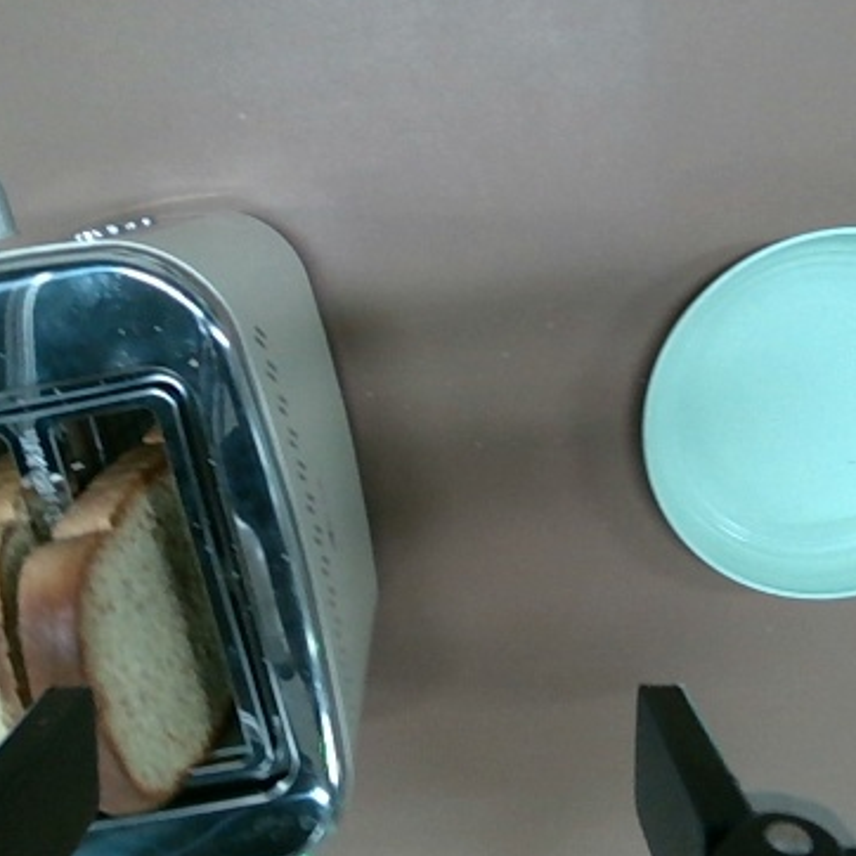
1. The slice at pixel column 114, row 601 left of the gripper?
Yes
2. What depth would a depth sensor at the camera report for the slice at pixel column 114, row 601?
Approx. 29.4 cm
3. Before approaching the chrome two-slot toaster, how far must I move horizontally and vertically to be lined up?
Left: 7.3 cm, then up: 5.9 cm
